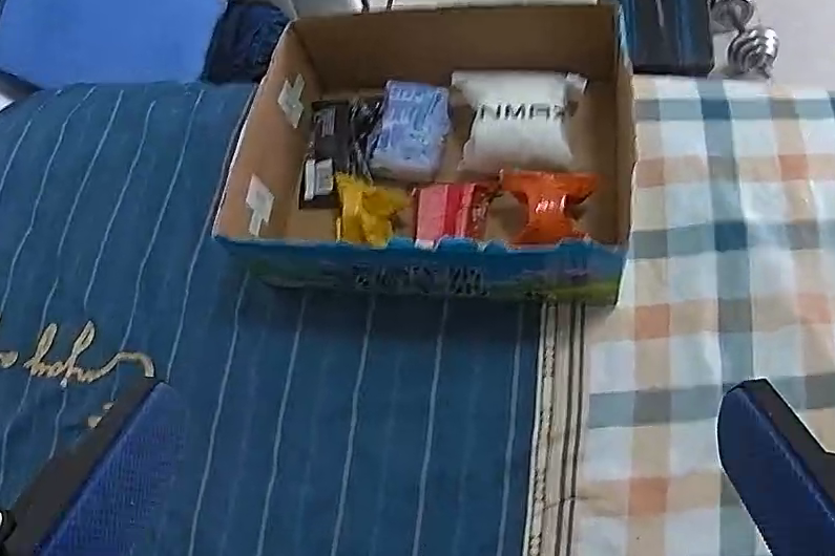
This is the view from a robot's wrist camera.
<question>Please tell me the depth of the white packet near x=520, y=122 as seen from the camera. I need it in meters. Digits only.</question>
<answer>0.545</answer>
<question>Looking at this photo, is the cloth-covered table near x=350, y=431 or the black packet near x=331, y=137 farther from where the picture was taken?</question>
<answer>black packet</answer>
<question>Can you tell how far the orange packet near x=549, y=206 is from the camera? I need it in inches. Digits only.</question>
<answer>19.9</answer>
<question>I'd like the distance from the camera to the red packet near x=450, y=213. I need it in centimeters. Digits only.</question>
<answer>54.4</answer>
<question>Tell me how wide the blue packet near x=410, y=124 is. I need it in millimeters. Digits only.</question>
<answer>64</answer>
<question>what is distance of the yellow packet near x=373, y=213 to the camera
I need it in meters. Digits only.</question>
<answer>0.545</answer>
